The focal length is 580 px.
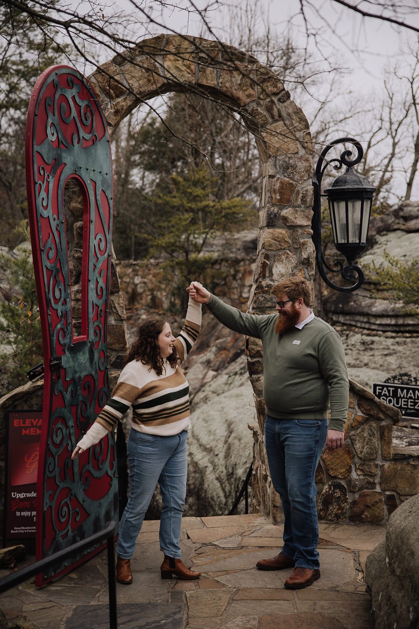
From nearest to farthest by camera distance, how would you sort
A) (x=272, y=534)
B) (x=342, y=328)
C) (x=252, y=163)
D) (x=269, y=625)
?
(x=269, y=625)
(x=272, y=534)
(x=342, y=328)
(x=252, y=163)

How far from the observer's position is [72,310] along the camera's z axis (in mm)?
4223

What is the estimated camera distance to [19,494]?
160 inches

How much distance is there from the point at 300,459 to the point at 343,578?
0.81 m

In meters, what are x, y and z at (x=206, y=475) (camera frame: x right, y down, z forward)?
(-0.03, 1.99, 7.24)

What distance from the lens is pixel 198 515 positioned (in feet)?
23.4

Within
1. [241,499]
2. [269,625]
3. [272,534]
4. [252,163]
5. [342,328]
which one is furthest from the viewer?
[252,163]

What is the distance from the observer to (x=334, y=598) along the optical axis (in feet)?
10.5

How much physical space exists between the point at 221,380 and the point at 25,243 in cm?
502

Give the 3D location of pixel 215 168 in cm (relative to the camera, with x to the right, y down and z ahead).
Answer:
(4, -89, 355)

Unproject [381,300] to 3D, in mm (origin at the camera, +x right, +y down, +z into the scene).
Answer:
(2808, -229, 9500)

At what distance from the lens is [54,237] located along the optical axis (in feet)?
11.2

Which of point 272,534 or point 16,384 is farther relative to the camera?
point 16,384

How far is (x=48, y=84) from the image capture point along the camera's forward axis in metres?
3.32

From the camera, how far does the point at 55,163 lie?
134 inches

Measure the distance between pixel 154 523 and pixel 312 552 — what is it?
65.5 inches

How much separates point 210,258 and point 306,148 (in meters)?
7.96

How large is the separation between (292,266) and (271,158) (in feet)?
2.83

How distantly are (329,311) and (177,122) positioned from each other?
834 cm

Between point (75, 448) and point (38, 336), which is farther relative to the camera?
point (38, 336)

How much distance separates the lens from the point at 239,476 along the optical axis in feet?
21.8

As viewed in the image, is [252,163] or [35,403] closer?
[35,403]

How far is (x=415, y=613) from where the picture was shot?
92.3 inches
